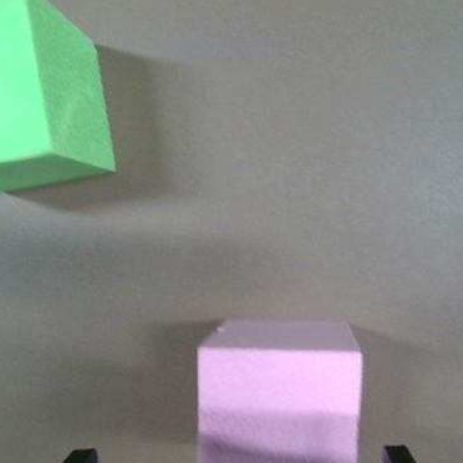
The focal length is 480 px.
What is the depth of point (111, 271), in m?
0.234
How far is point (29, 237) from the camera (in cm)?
23.4
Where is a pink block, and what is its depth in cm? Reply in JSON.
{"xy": [279, 412], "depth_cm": 15.9}
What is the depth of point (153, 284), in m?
0.233
